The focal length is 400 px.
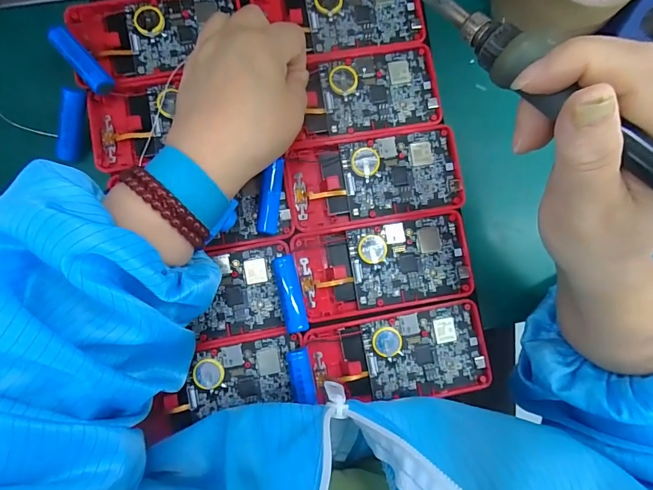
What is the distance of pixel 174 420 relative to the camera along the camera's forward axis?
10.57 inches

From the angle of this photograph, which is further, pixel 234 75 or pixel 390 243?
pixel 390 243

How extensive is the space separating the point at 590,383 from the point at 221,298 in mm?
234

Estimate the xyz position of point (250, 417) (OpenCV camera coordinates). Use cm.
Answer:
(-4.0, 9.1, 21.1)

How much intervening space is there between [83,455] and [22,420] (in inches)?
1.36

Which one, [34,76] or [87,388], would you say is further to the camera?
[34,76]

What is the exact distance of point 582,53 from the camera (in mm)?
143

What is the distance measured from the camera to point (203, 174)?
8.27 inches

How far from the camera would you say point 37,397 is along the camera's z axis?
0.18 metres

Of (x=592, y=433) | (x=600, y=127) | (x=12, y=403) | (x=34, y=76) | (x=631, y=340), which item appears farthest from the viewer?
(x=34, y=76)

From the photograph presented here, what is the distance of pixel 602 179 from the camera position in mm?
154

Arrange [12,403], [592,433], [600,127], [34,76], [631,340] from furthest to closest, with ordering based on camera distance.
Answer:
[34,76] → [592,433] → [631,340] → [12,403] → [600,127]

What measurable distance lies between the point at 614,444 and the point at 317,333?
197 millimetres

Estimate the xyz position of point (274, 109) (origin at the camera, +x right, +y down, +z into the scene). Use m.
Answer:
(-0.030, -0.077, 0.225)

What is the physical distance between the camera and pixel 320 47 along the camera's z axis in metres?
0.29

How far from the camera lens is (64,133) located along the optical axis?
0.28 meters

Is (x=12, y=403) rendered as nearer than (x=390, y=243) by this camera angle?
Yes

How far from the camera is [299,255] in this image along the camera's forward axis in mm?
283

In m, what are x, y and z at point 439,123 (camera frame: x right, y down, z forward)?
(0.082, -0.088, 0.288)

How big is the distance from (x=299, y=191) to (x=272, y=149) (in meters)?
0.06

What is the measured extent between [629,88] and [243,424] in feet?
0.74

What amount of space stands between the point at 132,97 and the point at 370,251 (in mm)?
204

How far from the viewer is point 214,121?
21.4 centimetres
